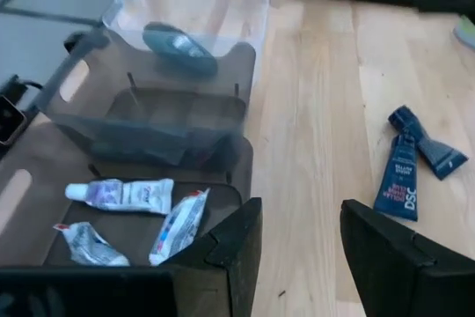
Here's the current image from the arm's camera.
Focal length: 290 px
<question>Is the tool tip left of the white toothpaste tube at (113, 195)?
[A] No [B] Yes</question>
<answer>A</answer>
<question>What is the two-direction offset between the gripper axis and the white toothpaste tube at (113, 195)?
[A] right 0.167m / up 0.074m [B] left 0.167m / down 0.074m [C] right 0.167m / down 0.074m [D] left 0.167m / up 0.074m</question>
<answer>B</answer>
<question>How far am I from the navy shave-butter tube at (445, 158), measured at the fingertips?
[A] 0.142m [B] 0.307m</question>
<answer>B</answer>
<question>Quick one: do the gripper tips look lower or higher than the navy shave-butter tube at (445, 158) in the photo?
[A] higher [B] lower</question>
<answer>B</answer>
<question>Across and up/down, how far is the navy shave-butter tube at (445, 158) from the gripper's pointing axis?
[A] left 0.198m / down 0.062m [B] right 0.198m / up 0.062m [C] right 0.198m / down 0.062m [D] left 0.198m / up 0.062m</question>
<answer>C</answer>
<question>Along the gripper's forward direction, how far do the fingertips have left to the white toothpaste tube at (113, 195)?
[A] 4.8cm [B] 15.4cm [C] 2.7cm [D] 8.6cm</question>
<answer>B</answer>
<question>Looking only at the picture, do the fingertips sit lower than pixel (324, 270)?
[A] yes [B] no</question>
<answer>B</answer>
